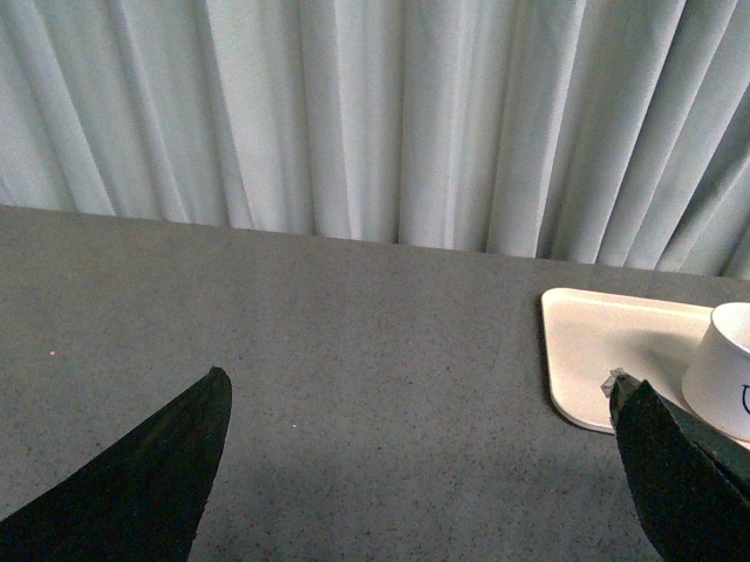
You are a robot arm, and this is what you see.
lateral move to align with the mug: right 28.0 centimeters
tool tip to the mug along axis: 22.1 centimeters
